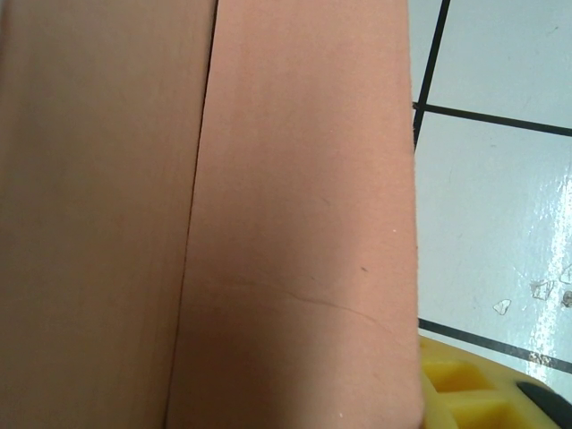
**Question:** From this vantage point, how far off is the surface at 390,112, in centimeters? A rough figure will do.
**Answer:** Maybe 6 centimeters.

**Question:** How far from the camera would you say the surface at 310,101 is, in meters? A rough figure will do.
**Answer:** Roughly 0.06 meters from the viewpoint.

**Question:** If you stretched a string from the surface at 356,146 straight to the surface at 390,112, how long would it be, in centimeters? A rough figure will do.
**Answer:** Approximately 1 centimeter.

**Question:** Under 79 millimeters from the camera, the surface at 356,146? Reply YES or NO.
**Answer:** YES

